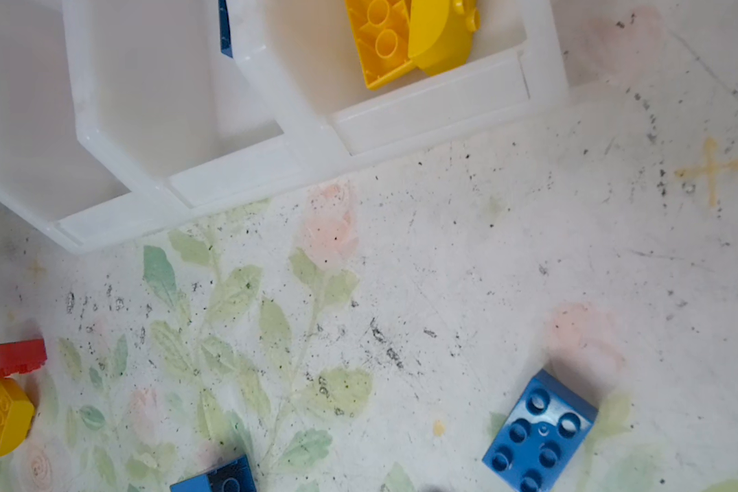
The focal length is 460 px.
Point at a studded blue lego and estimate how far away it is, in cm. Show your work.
Position in the image: (548, 425)
Edge pixels: (508, 484), (570, 390)
Span in the image = √((570 - 508)² + (484 - 390)²) = 113 px
Physical span ≈ 5.0 cm
Depth = focal length · physical span / span in the image = 460 · 5.0 / 113 = 20.4 cm
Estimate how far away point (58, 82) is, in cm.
33.7
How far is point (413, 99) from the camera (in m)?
0.202
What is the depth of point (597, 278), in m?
0.213
